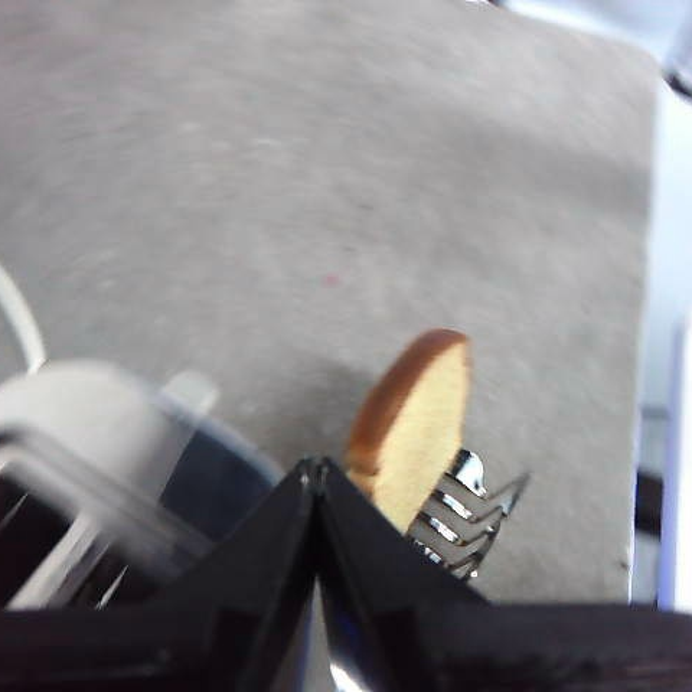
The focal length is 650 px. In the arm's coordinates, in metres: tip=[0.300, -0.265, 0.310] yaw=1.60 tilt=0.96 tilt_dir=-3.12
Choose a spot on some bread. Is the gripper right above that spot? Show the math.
Bread: pixel (405, 438)
Where the gripper would land: (313, 687)
Error right in the image ≈ 0.049 m
Error up in the image ≈ 0.101 m
Image right, in the arm's axes = (cos(yaw), sin(yaw)) = (cos(1.60), sin(1.60)) = (-0.029, 1.000)
Image up, in the arm's axes = (-sin(yaw), cos(yaw)) = (-1.000, -0.029)
Move = error right · image right + error up · image up = 0.049 · (-0.029, 1.000) + 0.101 · (-1.000, -0.029) = (-0.102, 0.046) m
Target = tip + move = (0.300, -0.265) + (-0.102, 0.046) = (0.198, -0.219) m
Distance to move = √((-0.102)² + 0.046²) = 0.112 m
Lined up (within 0.02 m)? 0.112 ≥ 0.02, so no
